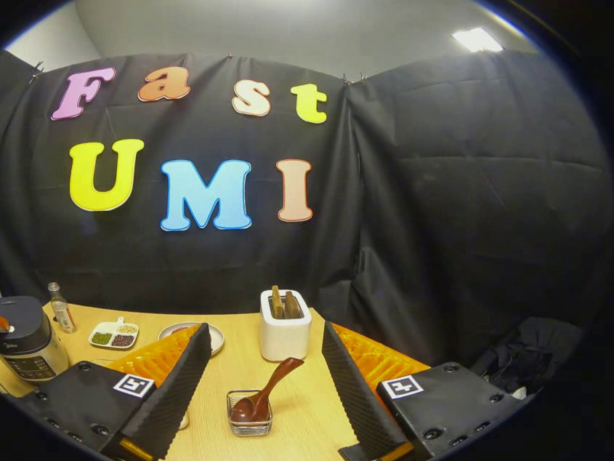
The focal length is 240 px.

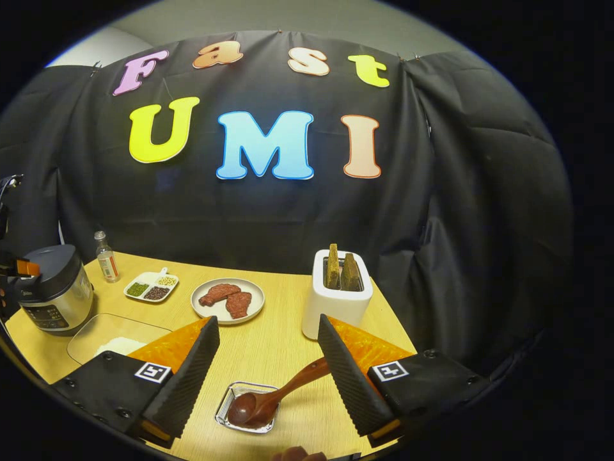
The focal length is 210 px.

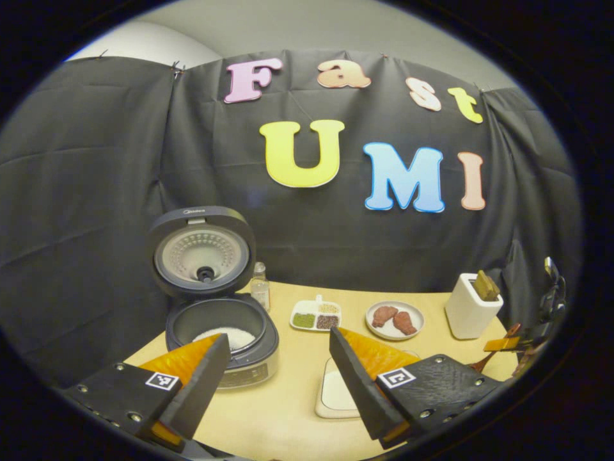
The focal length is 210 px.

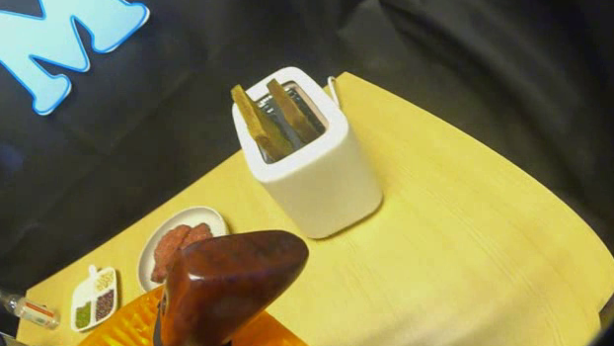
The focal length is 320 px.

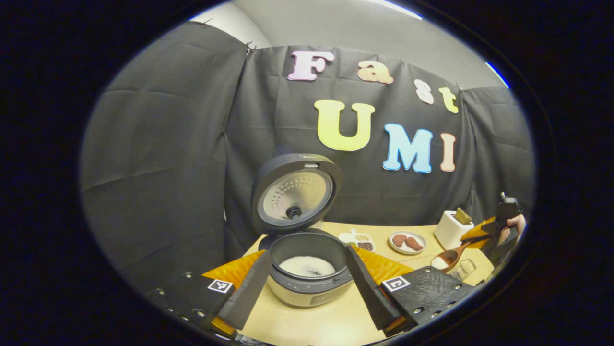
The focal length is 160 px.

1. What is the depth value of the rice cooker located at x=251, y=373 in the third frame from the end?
around 11.1 inches
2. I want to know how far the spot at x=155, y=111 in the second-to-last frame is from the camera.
around 25.1 inches
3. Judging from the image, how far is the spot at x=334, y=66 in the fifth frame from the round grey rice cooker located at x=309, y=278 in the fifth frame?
around 46.0 inches
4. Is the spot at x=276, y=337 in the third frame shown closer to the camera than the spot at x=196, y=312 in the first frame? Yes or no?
yes
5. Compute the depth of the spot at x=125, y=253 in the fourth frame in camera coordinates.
around 23.3 inches
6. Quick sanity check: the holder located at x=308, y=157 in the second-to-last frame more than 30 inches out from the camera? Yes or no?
no
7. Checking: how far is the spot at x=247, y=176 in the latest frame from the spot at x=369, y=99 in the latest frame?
around 36.1 inches
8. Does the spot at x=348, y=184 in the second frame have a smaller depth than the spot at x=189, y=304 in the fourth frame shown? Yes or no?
no
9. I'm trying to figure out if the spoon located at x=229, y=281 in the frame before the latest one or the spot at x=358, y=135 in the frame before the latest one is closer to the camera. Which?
the spoon located at x=229, y=281 in the frame before the latest one
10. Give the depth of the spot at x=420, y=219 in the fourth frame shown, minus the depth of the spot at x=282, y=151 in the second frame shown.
-12.7 inches
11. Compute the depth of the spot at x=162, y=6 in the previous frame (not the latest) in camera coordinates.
around 21.3 inches
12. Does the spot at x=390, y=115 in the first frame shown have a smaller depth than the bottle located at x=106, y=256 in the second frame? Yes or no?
no
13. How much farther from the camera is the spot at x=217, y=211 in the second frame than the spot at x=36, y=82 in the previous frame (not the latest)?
9.5 inches
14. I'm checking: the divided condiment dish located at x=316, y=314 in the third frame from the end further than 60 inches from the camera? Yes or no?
no
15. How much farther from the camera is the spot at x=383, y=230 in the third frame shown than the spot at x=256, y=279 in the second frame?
7.7 inches
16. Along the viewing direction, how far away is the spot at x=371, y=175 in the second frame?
around 31.0 inches
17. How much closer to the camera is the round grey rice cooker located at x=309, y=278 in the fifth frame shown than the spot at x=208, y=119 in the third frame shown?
19.4 inches
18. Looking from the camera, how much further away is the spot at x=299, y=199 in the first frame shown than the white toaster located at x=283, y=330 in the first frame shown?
around 19.9 inches
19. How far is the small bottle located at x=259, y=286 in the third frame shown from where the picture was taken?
around 24.9 inches
